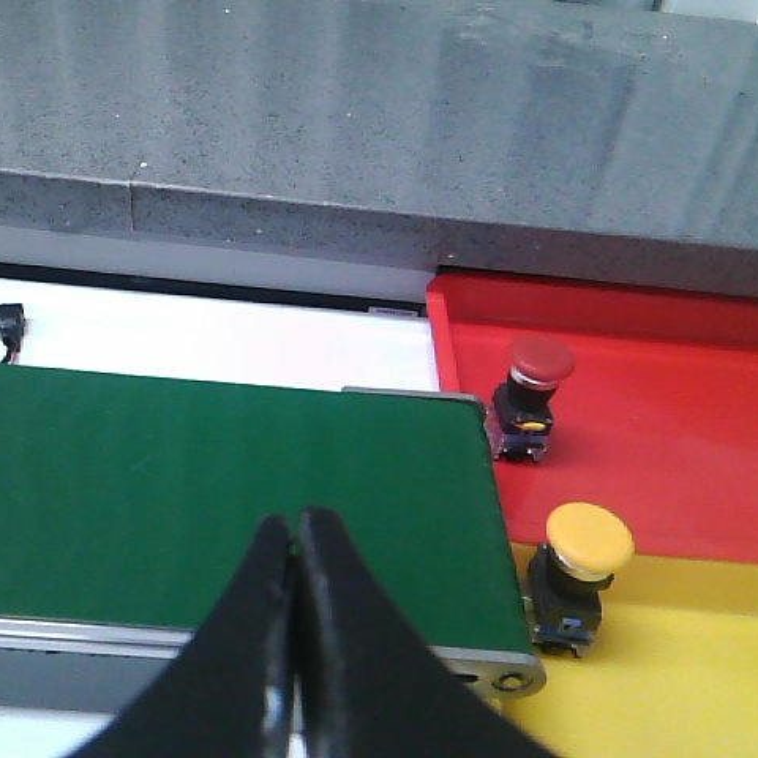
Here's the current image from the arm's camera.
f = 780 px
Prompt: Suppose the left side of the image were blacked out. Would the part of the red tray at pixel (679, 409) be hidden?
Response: no

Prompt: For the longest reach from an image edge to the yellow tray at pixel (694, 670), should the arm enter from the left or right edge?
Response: left

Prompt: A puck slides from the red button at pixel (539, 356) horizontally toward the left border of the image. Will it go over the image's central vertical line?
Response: yes

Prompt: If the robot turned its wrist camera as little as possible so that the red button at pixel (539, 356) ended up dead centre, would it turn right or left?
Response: right

